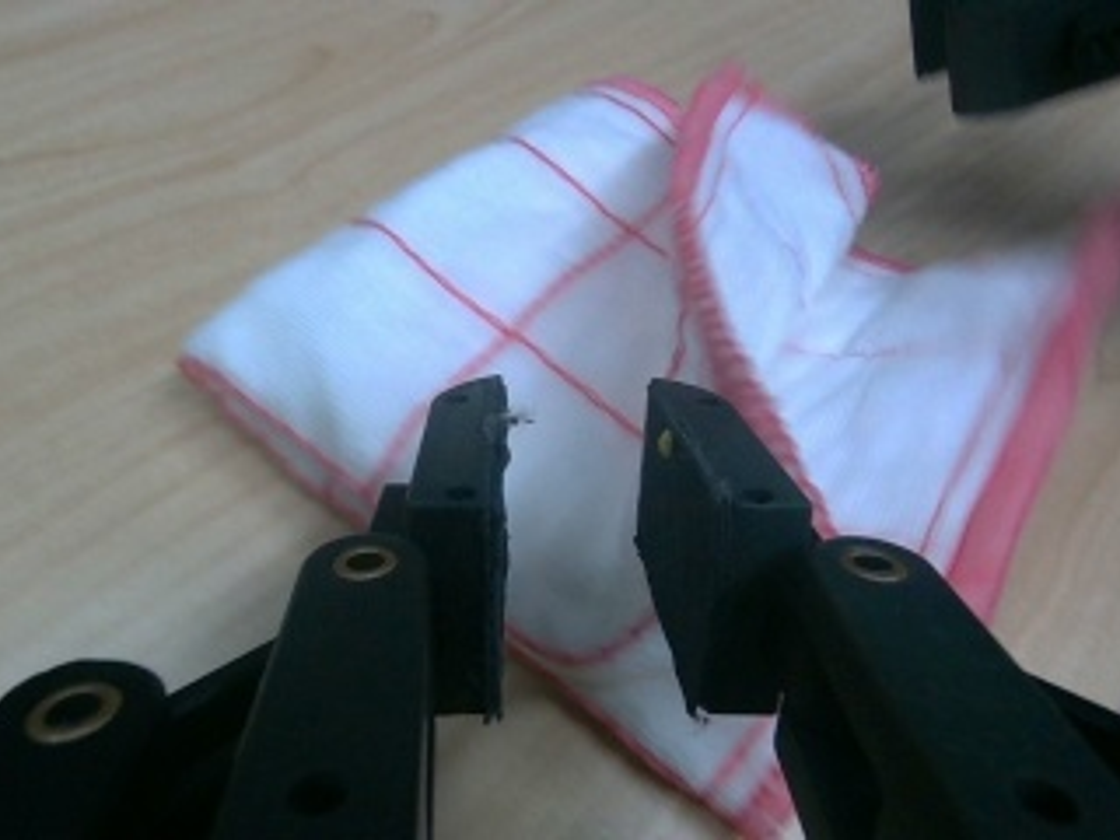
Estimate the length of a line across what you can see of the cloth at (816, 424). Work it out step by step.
Real span: about 14.4 cm
Endpoints: (478, 150), (1002, 575)
Apparent span = sqrt((1002 - 478)^2 + (575 - 150)^2) = 675 px
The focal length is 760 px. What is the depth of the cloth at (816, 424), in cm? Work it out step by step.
Distance = focal length * real span / apparent span = 760 * 14.4 / 675 = 16.2 cm
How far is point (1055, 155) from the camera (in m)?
0.25
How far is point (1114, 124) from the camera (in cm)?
26.6
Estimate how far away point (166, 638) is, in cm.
12.7
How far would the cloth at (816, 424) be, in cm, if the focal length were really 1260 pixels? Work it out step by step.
Distance = focal length * real span / apparent span = 1260 * 14.4 / 675 = 26.9 cm
